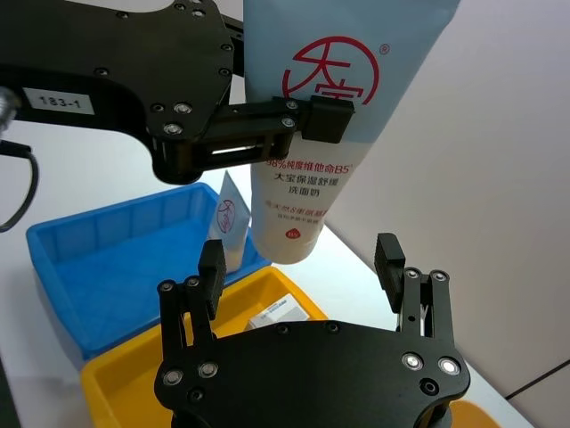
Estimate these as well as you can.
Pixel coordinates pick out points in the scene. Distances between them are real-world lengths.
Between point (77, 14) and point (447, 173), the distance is 46.2 centimeters.
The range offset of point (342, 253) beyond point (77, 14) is 48.0 centimeters.
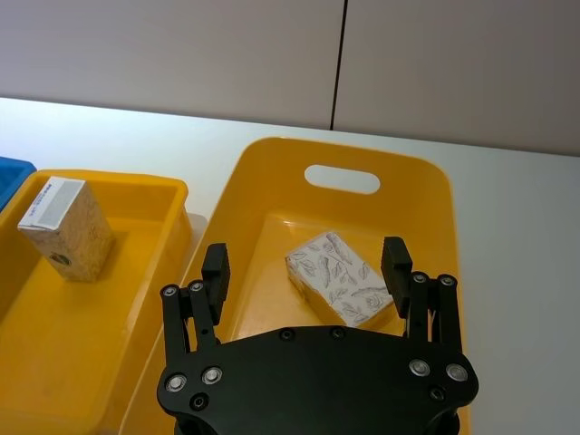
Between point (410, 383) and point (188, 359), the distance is 6.7 centimeters.
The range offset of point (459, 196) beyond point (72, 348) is 13.5 centimeters.
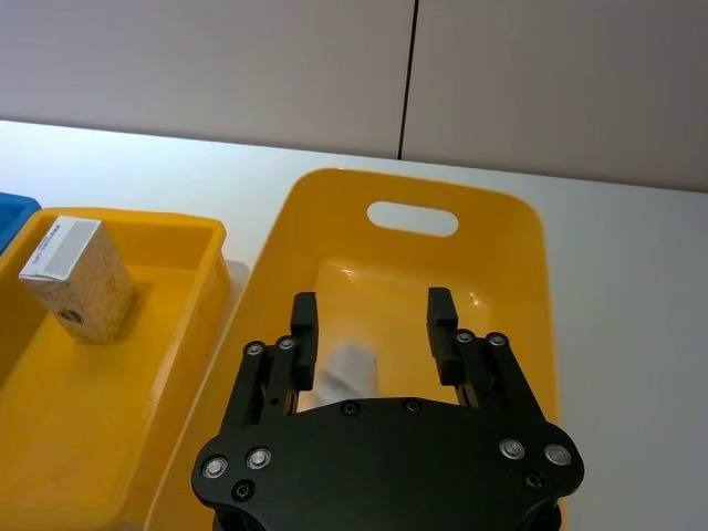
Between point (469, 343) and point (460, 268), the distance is 27.6 centimeters.
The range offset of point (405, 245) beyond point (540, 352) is 12.9 centimeters.
